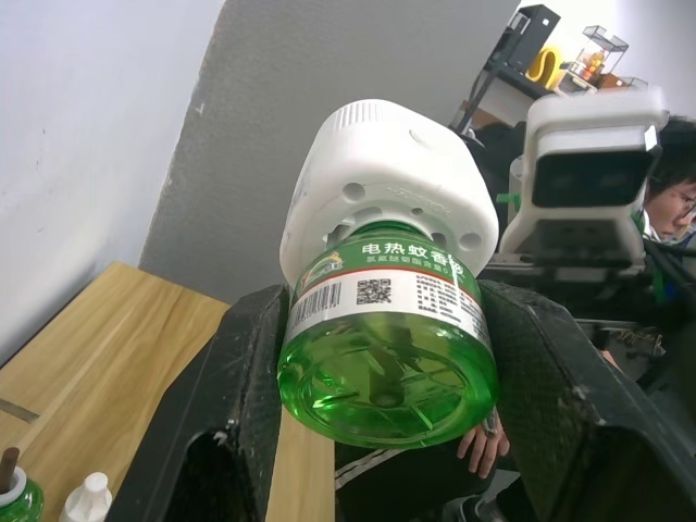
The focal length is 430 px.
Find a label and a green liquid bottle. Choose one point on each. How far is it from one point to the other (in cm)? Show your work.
Label: at (411, 276), depth ≈ 7.7 cm
Green liquid bottle: at (387, 367), depth ≈ 7.8 cm
Offset across the image ≈ 1.7 cm
Depth offset = 7.8 − 7.7 = 0.1 cm
Straight-line distance = √(offset across the image² + depth offset²) = √(1.7² + 0.1²) = 1.7 cm
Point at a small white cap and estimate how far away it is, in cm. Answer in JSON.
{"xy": [88, 505], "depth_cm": 25.7}
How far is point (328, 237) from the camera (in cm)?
10.9
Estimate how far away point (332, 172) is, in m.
0.100
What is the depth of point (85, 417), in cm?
33.2
